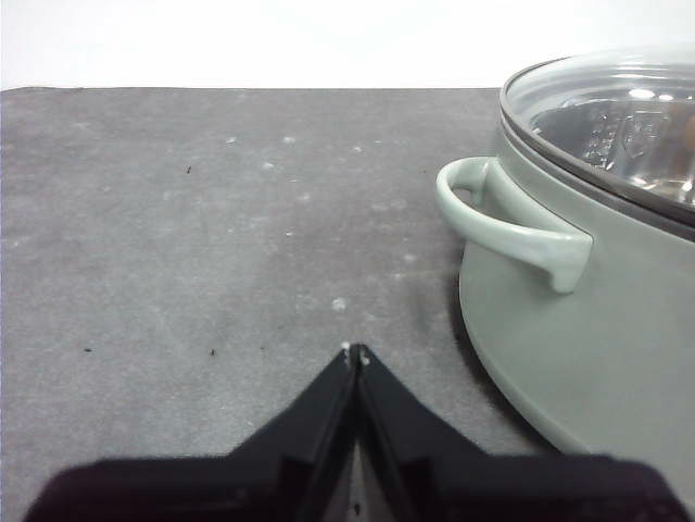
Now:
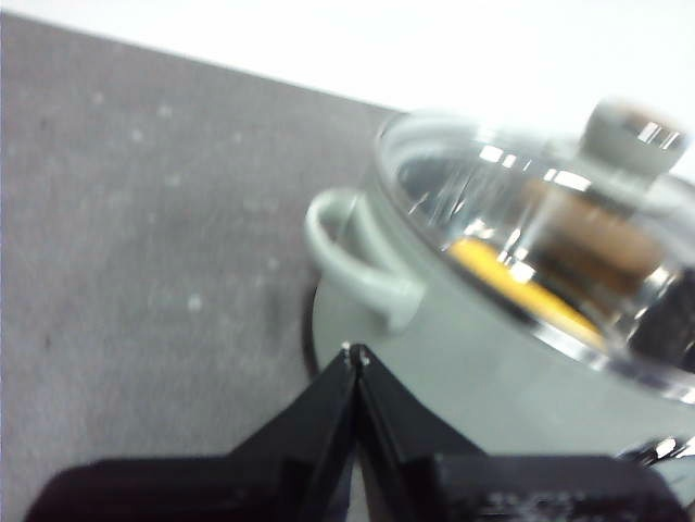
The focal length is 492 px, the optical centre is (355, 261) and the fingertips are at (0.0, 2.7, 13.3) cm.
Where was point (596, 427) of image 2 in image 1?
out of view
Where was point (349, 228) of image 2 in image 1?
[486, 194]
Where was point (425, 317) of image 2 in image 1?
[598, 268]
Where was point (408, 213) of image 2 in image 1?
[557, 153]
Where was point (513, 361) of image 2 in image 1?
out of view
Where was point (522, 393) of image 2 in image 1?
out of view
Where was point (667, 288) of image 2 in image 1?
out of view
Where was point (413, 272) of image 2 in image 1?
[574, 221]
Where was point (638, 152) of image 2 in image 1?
out of view
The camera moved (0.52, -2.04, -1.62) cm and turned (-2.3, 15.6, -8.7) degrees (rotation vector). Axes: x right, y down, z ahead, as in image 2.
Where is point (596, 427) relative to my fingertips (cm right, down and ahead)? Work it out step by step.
In image 1: out of view, so can't triangulate
Estimated depth ≈ 18.7 cm
Right of the camera = (x − centre x) × depth / focal length = (596 − 355) × 18.7 / 492 = 9.2 cm
Down from the camera = (y − centre y) × depth / focal length = (427 − 261) × 18.7 / 492 = 6.3 cm
From the fingertips = (right, down, depth) − fingertips = (9.2, 6.3, 18.7) − (0.0, 2.7, 13.3) = (9.2, 3.6, 5.4) cm
Is that point where the fingertips would close? no
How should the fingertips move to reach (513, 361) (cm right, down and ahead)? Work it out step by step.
In image 1: out of view, so can't triangulate
Estimated depth ≈ 18.4 cm
Right of the camera = (x − centre x) × depth / focal length = (513 − 355) × 18.4 / 492 = 5.9 cm
Down from the camera = (y − centre y) × depth / focal length = (361 − 261) × 18.4 / 492 = 3.7 cm
From the fingertips = (right, down, depth) − fingertips = (5.9, 3.7, 18.4) − (0.0, 2.7, 13.3) = (5.9, 1.0, 5.1) cm
Is that point where the fingertips would close? no
